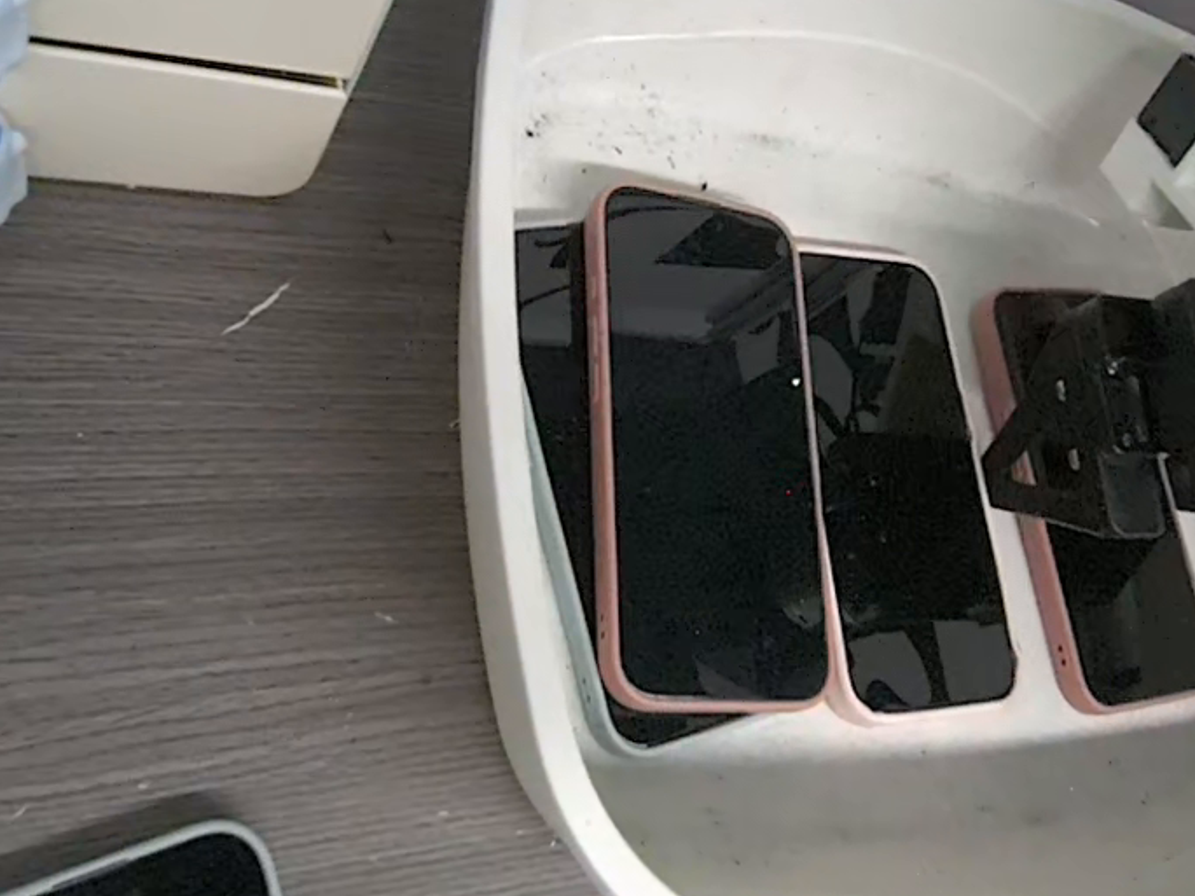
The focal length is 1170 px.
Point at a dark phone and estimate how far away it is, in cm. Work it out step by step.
Position in the image: (923, 631)
Edges: (850, 255), (938, 706)
Span in the image = sqrt((938 - 850)^2 + (706 - 255)^2) = 460 px
Actual span: about 14.4 cm
Distance = focal length * actual span / span in the image = 1170 * 14.4 / 460 = 36.6 cm
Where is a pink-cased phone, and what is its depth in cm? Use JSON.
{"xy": [608, 652], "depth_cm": 31.5}
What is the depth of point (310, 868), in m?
0.283
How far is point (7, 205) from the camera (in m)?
0.274
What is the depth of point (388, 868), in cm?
29.1
